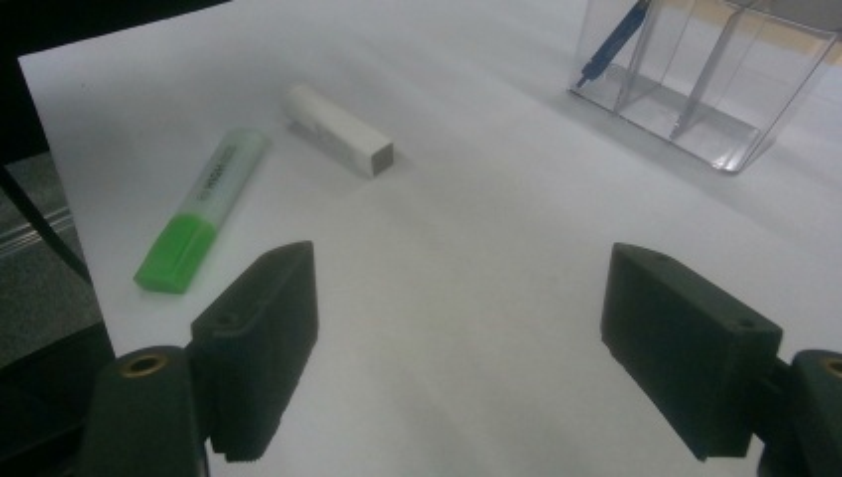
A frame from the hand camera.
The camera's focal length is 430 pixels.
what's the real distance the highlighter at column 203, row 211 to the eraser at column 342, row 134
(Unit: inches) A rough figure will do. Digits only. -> 4
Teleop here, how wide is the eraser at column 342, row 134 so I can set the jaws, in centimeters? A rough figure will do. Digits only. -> 2
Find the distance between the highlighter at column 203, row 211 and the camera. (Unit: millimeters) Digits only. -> 236
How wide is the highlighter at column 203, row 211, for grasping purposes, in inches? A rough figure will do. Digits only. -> 1
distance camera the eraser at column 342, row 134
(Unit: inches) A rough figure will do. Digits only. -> 10
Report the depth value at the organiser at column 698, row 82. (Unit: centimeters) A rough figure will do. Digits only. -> 24
